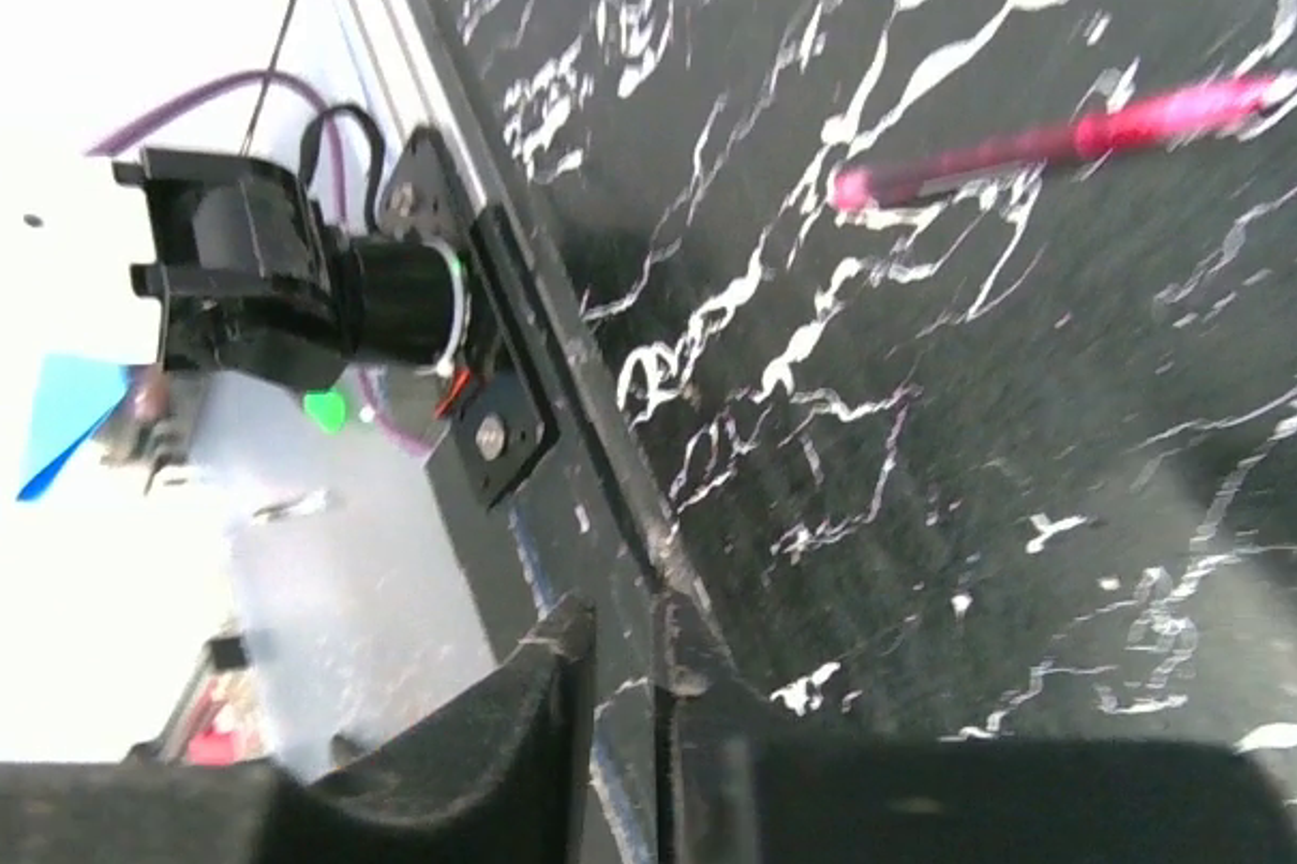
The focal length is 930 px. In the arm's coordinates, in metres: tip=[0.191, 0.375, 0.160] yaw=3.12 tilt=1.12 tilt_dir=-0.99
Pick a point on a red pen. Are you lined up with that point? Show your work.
Red pen: pixel (1212, 106)
Spot straight below the gripper: (1056, 550)
Gap right in the picture: about 0.039 m
Gap up in the picture: about 0.102 m
Picture right, in the arm's axes = (cos(yaw), sin(yaw)) = (cos(3.12), sin(3.12)) = (-1.000, 0.022)
Picture up, in the arm's axes = (-sin(yaw), cos(yaw)) = (-0.022, -1.000)
Move = gap right * picture right + gap up * picture up = 0.039 * (-1.000, 0.022) + 0.102 * (-0.022, -1.000) = (-0.041, -0.101) m
New position = tip + move = (0.191, 0.375) + (-0.041, -0.101) = (0.150, 0.274) m
Length of the move = sqrt((-0.041)^2 + (-0.101)^2) = 0.109 m
Lined up (within 0.02 m)? 0.109 >= 0.02, so no
